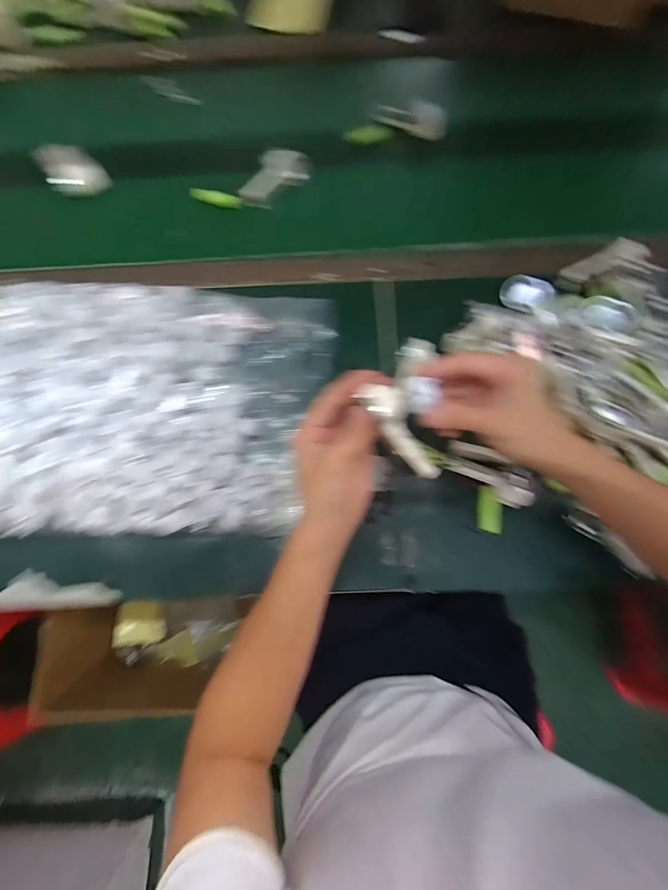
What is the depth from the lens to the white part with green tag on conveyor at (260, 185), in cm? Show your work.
Edges: (203, 203), (304, 153)
Physical size across the line of sight ≈ 16.0 cm
Size in pixels = √((304 − 203)² + (203 − 153)²) = 113 px
Focal length ≈ 360 px
Distance from the camera = focal length × physical size / size in pixels = 360 × 16.0 / 113 = 51.0 cm
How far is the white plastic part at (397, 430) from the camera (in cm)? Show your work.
Edges: (419, 379), (419, 477)
Physical size across the line of sight ≈ 8.1 cm
Size in pixels = 477 − 379 = 98 px
Distance from the camera = focal length × physical size / size in pixels = 360 × 8.1 / 98 = 29.8 cm
